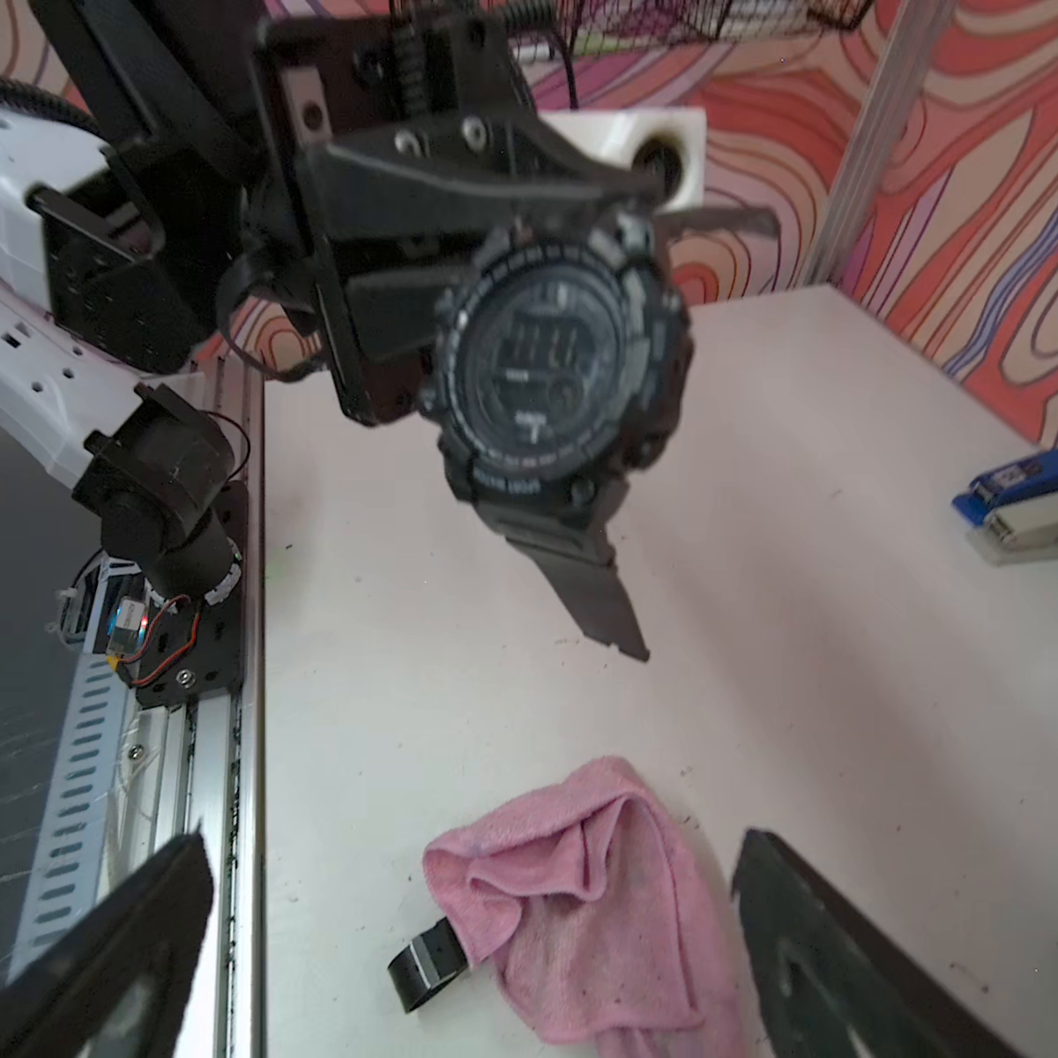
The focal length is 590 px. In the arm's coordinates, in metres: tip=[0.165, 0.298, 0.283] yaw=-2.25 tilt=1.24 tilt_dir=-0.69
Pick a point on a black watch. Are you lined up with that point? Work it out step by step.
Black watch: pixel (551, 394)
Where the gripper would land if lowered straight down: (464, 1055)
Gap right in the picture ~ 0.011 m
Gap up in the picture ~ 0.066 m
Picture right, in the arm's axes = (cos(yaw), sin(yaw)) = (cos(-2.25), sin(-2.25)) = (-0.628, -0.778)
Picture up, in the arm's axes = (-sin(yaw), cos(yaw)) = (0.778, -0.628)
Move = gap right * picture right + gap up * picture up = 0.011 * (-0.628, -0.778) + 0.066 * (0.778, -0.628) = (0.044, -0.050) m
New position = tip + move = (0.165, 0.298) + (0.044, -0.050) = (0.209, 0.248) m
Distance to move = sqrt(0.044**2 + (-0.050)**2) = 0.067 m
Lined up (within 0.02 m)? 0.067 >= 0.02, so no
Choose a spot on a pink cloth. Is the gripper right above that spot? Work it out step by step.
Pink cloth: pixel (569, 890)
Where the gripper would land if lowered straight down: (464, 1055)
Gap right in the picture ~ 0.048 m
Gap up in the picture ~ 0.053 m
Picture right, in the arm's axes = (cos(yaw), sin(yaw)) = (cos(-2.25), sin(-2.25)) = (-0.628, -0.778)
Picture up, in the arm's axes = (-sin(yaw), cos(yaw)) = (0.778, -0.628)
Move = gap right * picture right + gap up * picture up = 0.048 * (-0.628, -0.778) + 0.053 * (0.778, -0.628) = (0.011, -0.071) m
New position = tip + move = (0.165, 0.298) + (0.011, -0.071) = (0.176, 0.227) m
Distance to move = sqrt(0.011**2 + (-0.071)**2) = 0.072 m
Lined up (within 0.02 m)? 0.072 >= 0.02, so no
